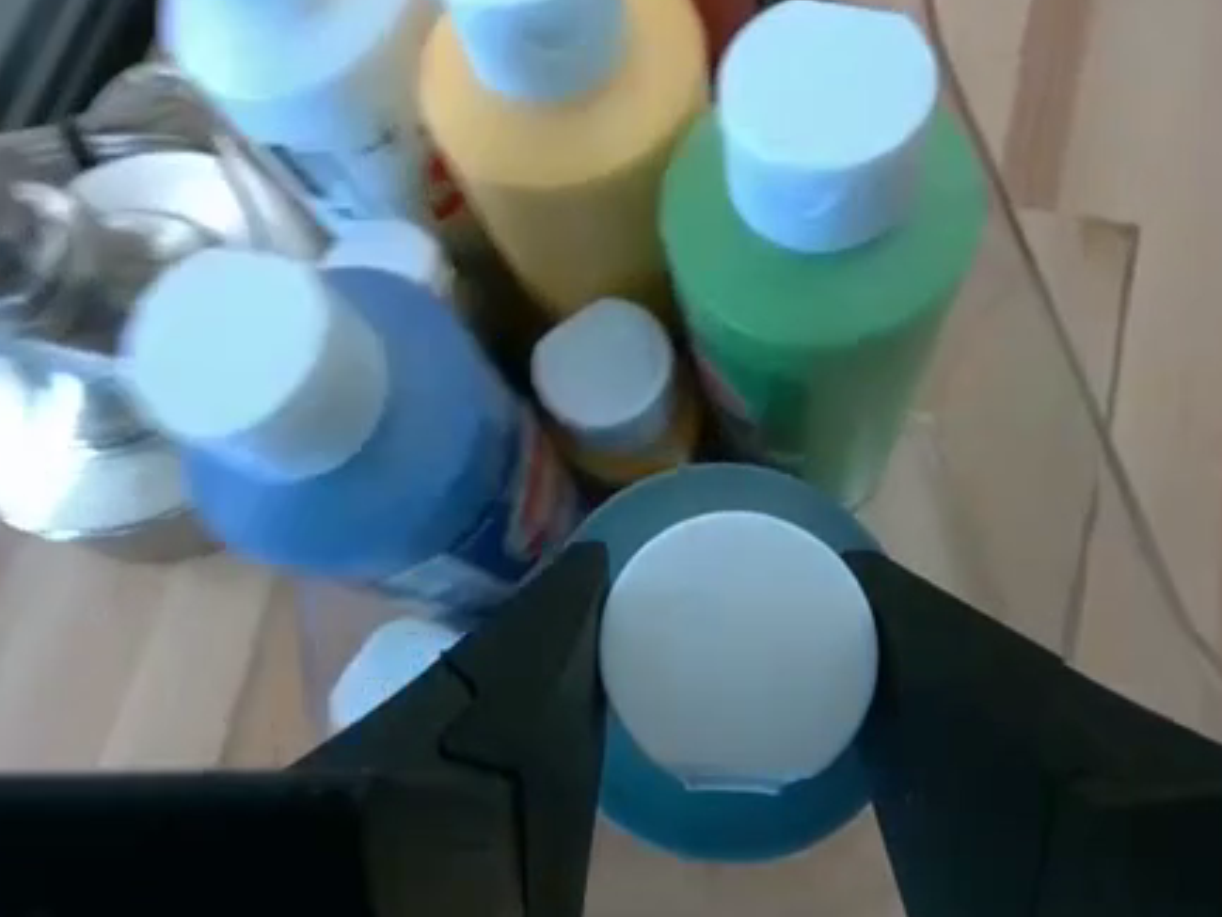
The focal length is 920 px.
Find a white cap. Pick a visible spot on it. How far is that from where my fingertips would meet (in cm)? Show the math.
Where the fingertips would meet: pixel (724, 586), depth ≈ 11.0 cm
White cap: pixel (831, 69), depth ≈ 11.7 cm
Forward = object depth − fingertip depth = 11.7 − 11.0 = 0.7 cm
Right of the fingertips ≈ 1.4 cm
Down from the fingertips ≈ -6.5 cm
Straight-line distance = √(forward² + right² + down²) = √(0.7² + 1.4² + (-6.5)²) = 6.7 cm
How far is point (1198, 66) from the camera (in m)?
0.292
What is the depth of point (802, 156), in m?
0.115
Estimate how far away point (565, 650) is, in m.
0.077
